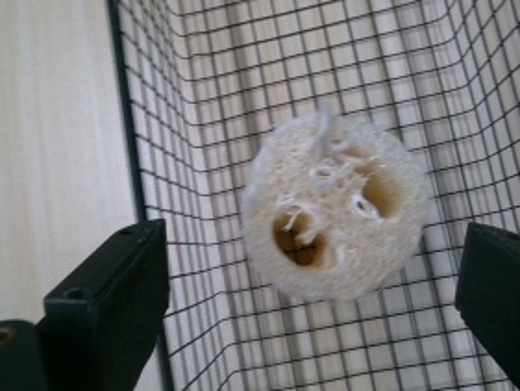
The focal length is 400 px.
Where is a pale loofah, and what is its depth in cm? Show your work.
Position in the image: (335, 197)
Edge pixels: (311, 298), (355, 123)
Apparent size = sqrt((355 - 311)^2 + (298 - 123)^2) = 180 px
Physical size ≈ 5.7 cm
Depth = focal length * physical size / apparent size = 400 * 5.7 / 180 = 12.7 cm
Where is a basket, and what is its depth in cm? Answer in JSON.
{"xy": [435, 63], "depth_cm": 21.0}
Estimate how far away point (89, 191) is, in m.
0.23
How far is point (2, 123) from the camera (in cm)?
23.7
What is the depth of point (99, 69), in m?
0.23
